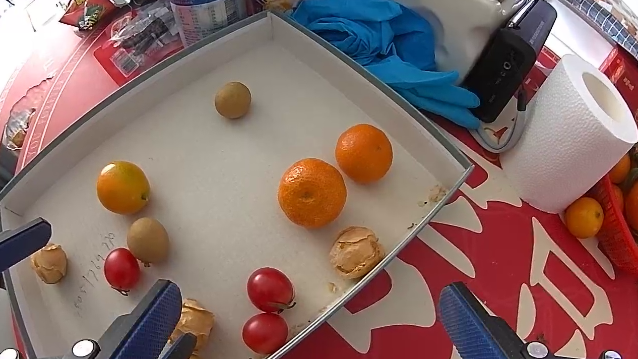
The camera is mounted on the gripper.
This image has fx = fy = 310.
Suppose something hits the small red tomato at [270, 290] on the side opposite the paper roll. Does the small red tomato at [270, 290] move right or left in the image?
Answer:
Right.
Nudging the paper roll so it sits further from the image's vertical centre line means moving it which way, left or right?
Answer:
Right.
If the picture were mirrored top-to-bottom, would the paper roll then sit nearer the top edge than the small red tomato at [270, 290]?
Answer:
No.
